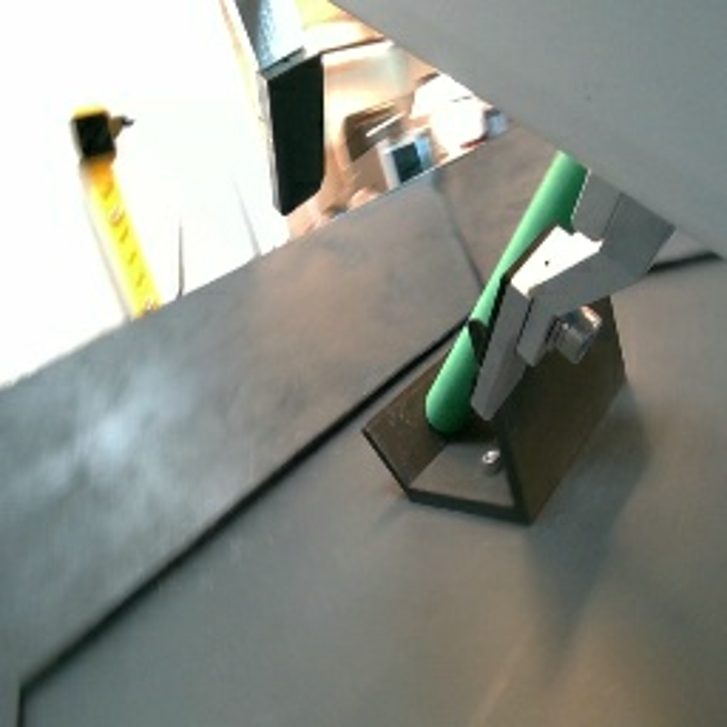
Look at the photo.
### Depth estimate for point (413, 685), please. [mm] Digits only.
159

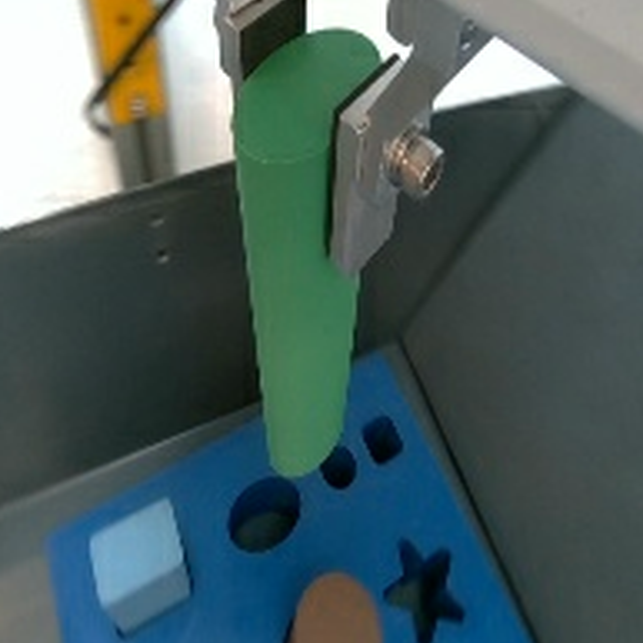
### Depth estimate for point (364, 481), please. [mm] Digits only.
329

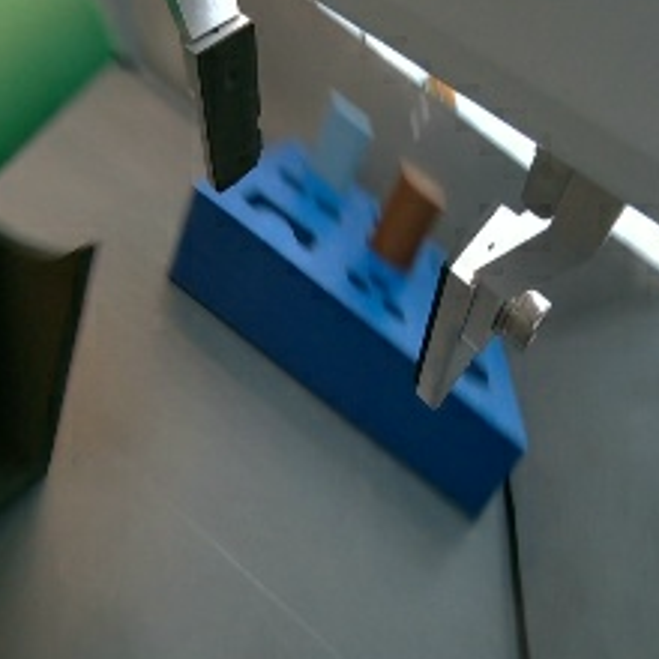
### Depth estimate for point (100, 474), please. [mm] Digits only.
177

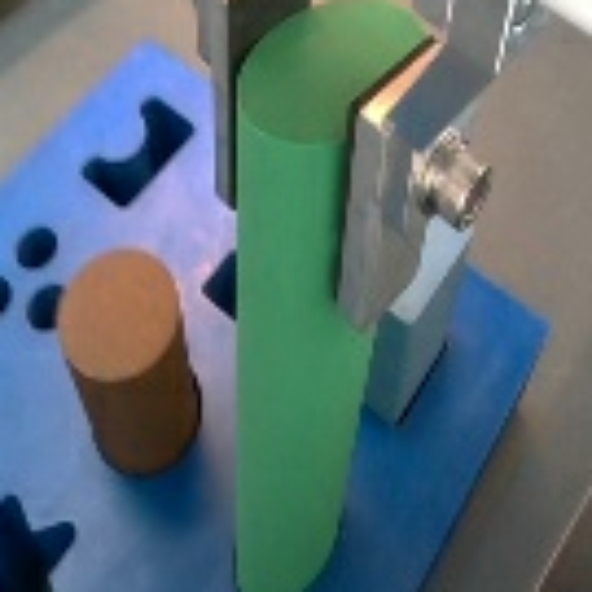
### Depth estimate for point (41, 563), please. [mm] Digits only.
274

